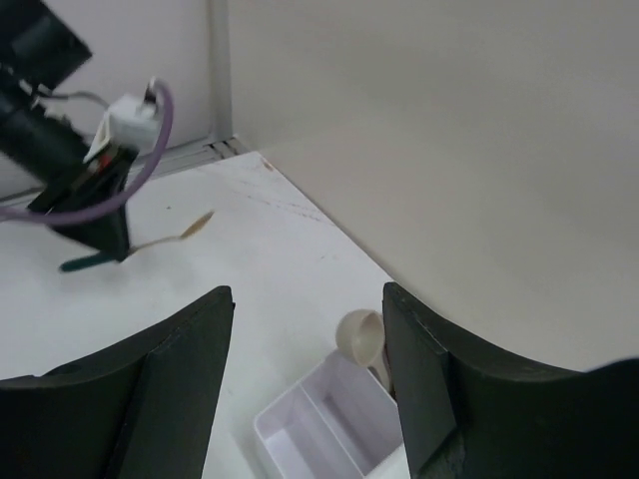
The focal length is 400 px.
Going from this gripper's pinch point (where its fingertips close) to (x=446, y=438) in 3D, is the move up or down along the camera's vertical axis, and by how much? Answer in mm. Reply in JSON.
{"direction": "down", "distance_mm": 18}

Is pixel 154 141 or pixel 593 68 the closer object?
pixel 593 68

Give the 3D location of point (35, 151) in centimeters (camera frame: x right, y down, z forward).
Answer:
(-24.8, -7.9, 33.8)

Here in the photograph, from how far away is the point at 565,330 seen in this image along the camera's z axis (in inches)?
15.65

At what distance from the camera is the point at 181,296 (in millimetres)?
504

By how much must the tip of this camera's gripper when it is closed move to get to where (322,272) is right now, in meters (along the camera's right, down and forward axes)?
(0.007, 0.024, 0.414)

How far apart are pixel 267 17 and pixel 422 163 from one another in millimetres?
331

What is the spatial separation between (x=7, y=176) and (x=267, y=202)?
1.397 feet

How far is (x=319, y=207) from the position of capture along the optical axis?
26.17 inches

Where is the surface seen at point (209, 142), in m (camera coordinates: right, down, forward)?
(-0.234, -0.209, 0.820)

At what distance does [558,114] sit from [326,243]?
356 millimetres

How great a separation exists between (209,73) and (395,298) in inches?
30.33

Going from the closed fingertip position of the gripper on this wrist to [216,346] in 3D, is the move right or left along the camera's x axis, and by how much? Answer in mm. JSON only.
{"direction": "left", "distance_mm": 28}

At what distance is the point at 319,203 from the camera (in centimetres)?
66.3

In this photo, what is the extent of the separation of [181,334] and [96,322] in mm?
440

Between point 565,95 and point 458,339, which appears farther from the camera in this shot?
point 565,95

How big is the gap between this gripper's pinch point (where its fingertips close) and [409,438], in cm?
6.2

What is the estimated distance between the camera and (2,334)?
17.25 inches

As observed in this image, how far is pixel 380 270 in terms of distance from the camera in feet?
1.904

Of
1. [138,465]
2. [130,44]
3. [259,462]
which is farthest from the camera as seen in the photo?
[130,44]

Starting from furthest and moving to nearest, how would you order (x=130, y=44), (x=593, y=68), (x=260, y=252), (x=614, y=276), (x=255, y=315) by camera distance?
1. (x=130, y=44)
2. (x=260, y=252)
3. (x=255, y=315)
4. (x=614, y=276)
5. (x=593, y=68)

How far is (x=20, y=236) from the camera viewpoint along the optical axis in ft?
1.772

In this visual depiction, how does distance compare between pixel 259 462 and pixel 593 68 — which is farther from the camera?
pixel 259 462

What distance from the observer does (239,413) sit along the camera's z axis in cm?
41.1

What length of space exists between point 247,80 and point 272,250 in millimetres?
321

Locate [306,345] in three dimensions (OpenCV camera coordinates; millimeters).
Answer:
(-19, 125, 477)

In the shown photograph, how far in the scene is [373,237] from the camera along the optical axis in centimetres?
58.2
